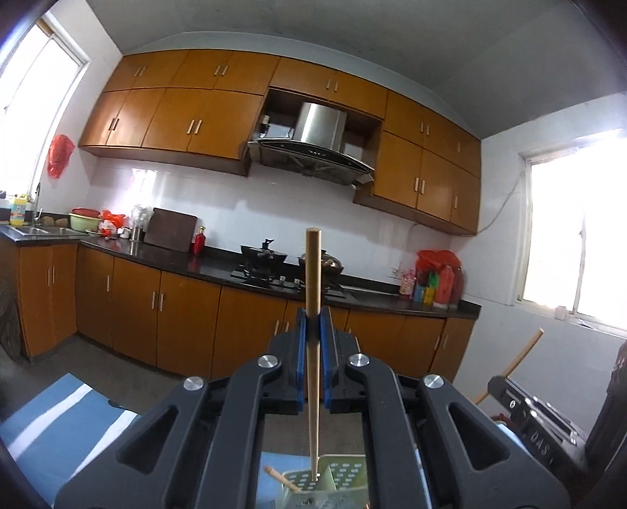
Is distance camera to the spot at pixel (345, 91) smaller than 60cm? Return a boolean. False
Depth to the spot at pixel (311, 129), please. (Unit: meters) 1.567m from the camera.
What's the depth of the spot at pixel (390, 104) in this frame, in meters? The depth is 1.616m.
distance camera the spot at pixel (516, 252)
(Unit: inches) About 53.7in.
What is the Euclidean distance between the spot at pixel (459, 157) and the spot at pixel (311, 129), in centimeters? I'd say 136.3cm.
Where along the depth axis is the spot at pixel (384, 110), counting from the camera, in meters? The depth is 1.610m.
